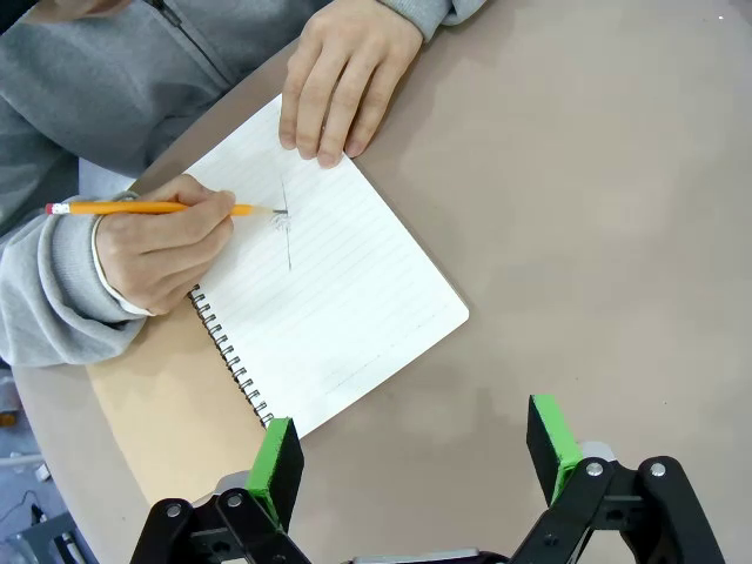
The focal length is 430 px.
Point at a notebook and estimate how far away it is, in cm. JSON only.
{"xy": [322, 299], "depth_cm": 25.8}
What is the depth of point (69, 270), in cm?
22.7
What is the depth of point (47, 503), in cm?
129.5
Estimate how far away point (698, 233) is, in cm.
21.3
